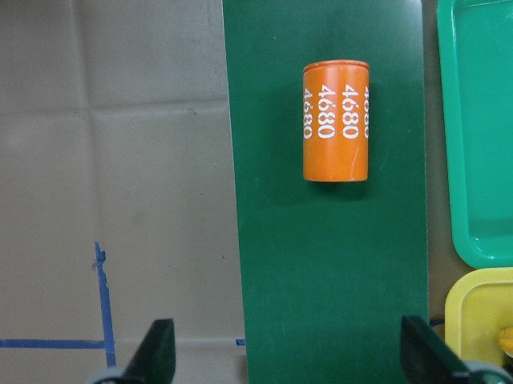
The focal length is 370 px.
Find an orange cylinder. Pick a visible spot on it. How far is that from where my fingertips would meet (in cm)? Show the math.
Where the fingertips would meet: at (286, 328), depth ≈ 16.0 cm
Orange cylinder: at (335, 84), depth ≈ 24.9 cm
Ahead = object depth − fingertip depth = 24.9 − 16.0 = 8.9 cm
Right of the fingertips ≈ 3.9 cm
Down from the fingertips ≈ -13.1 cm
Straight-line distance = √(ahead² + right² + down²) = √(8.9² + 3.9² + (-13.1)²) = 16.3 cm
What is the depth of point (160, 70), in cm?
36.2
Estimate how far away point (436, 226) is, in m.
0.354
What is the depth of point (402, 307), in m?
0.295
